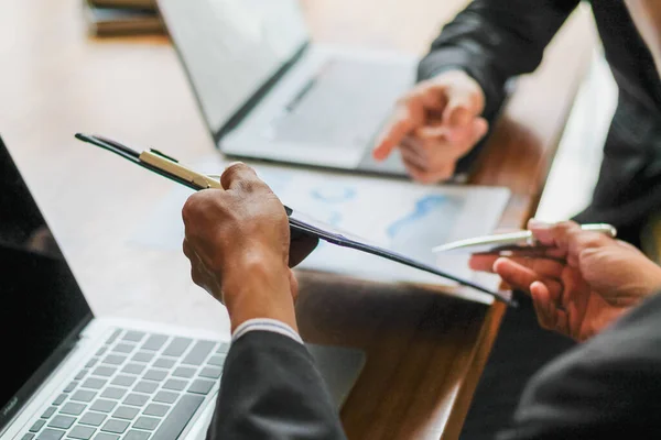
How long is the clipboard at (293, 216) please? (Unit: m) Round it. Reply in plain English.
around 0.31 m
